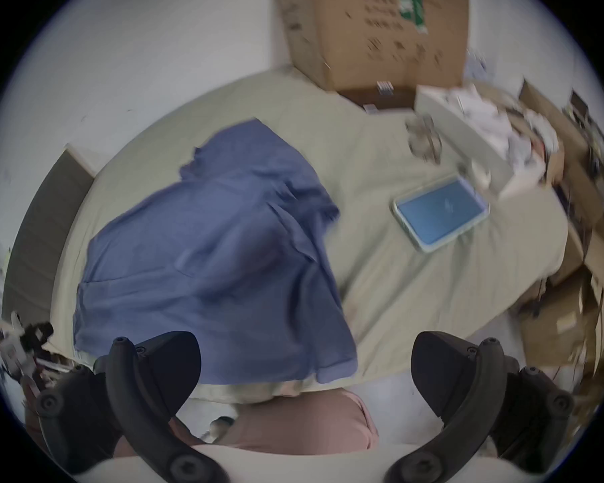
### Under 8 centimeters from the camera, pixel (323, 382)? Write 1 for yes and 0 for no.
0

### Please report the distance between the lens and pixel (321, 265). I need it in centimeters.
19.5 centimeters

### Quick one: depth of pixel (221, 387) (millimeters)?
157 millimeters

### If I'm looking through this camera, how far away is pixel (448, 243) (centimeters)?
18.9 centimeters

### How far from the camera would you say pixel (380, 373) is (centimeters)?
14.5 centimeters

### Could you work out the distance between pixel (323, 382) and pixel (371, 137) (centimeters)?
36.1 centimeters

